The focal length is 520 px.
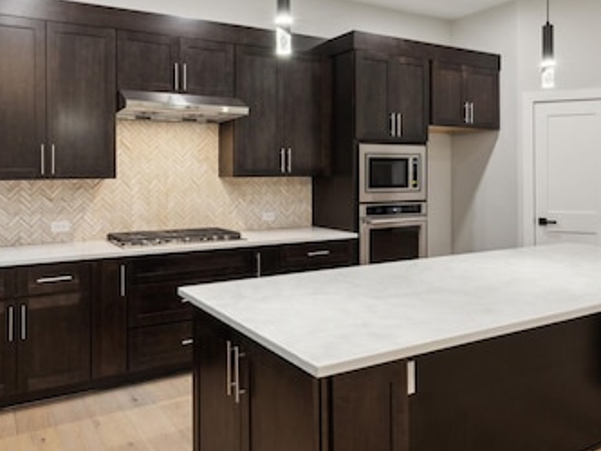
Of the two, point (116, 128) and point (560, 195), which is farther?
point (560, 195)

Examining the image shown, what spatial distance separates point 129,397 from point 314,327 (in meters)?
2.09

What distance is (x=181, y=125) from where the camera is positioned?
163 inches

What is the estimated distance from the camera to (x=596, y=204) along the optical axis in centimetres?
509

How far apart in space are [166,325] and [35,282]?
2.98 ft

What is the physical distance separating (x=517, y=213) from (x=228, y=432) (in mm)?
4097

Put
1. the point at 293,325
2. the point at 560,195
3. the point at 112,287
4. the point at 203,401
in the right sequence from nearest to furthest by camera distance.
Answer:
the point at 293,325, the point at 203,401, the point at 112,287, the point at 560,195

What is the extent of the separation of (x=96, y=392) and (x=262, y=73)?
2625mm

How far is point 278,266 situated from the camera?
157 inches

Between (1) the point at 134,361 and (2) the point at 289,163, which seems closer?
(1) the point at 134,361

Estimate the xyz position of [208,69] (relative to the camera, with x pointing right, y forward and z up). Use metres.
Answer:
(-0.71, 3.86, 1.20)

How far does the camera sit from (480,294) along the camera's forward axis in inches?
89.2

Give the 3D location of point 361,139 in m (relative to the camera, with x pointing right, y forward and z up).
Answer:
(0.50, 4.42, 0.74)

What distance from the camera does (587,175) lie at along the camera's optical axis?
200 inches

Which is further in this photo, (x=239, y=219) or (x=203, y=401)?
(x=239, y=219)

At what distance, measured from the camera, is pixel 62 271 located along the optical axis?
3.17 m

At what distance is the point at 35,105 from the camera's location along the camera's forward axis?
325 cm

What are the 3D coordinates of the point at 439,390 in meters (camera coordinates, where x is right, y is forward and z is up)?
(0.54, 2.20, -0.64)

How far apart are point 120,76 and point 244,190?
1460 mm

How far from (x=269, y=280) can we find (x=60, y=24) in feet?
7.54

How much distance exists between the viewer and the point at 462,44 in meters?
5.76

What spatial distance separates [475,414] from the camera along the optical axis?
234 cm

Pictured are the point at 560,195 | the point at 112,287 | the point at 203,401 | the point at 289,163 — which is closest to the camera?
the point at 203,401
